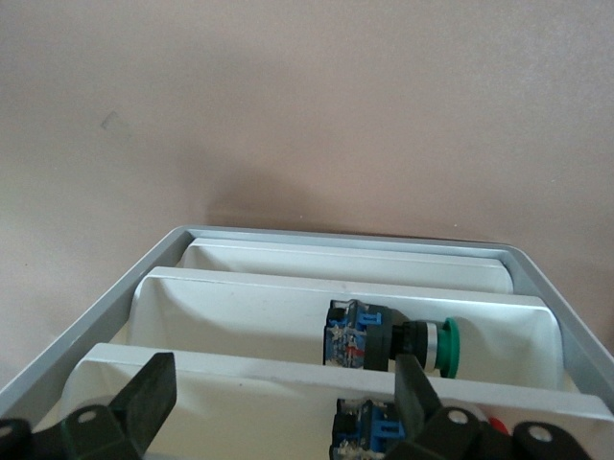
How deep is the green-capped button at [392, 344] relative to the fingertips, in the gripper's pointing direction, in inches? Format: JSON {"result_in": 2.0}
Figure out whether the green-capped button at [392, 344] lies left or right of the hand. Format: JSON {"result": "right"}
